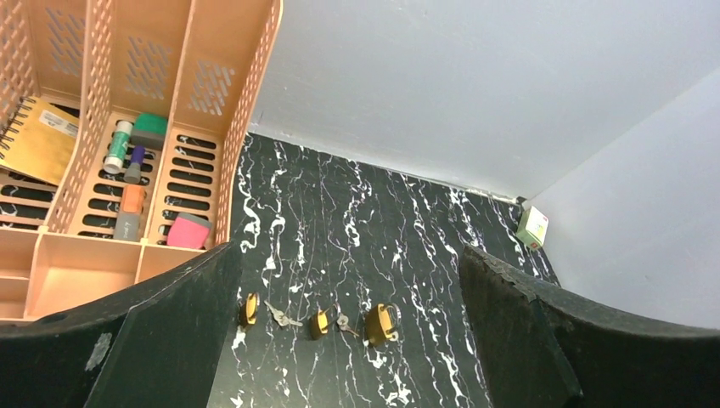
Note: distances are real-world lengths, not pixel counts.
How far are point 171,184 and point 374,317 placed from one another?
337mm

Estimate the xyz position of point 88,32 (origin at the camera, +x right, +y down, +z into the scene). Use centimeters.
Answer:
(-24.5, -16.2, 33.6)

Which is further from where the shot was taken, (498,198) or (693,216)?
(498,198)

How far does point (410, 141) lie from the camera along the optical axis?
2.470 ft

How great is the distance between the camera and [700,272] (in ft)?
2.142

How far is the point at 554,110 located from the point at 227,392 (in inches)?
29.94

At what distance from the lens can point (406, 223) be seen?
0.701 metres

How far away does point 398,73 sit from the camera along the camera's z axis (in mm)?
622

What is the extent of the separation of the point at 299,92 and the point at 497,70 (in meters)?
0.353

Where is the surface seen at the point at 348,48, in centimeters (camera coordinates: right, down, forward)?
(-0.8, -24.8, 57.4)

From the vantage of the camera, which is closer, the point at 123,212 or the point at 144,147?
the point at 123,212

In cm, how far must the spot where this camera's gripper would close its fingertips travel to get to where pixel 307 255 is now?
41.0

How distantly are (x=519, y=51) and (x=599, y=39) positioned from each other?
0.143 meters

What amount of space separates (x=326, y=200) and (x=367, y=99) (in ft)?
0.639

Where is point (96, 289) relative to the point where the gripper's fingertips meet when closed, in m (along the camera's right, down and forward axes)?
(-0.261, 0.066, 0.222)

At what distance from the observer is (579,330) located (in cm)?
7.0

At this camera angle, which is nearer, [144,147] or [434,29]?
[144,147]

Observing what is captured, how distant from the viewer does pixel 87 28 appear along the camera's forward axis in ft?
1.098

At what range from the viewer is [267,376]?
0.424 meters

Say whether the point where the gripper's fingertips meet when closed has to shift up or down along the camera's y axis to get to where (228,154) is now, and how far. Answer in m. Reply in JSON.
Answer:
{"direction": "up", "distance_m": 0.094}

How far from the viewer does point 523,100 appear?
0.711m

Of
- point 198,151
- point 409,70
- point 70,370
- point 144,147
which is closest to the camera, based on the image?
point 70,370

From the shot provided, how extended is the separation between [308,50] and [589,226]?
0.730m

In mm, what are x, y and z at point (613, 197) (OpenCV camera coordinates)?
(577, -22, 805)

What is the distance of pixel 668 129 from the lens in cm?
73.9

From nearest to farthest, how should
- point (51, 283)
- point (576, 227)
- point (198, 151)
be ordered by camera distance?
point (51, 283) < point (198, 151) < point (576, 227)

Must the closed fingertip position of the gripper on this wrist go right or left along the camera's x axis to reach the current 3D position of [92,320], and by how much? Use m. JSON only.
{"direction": "left", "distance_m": 0.049}
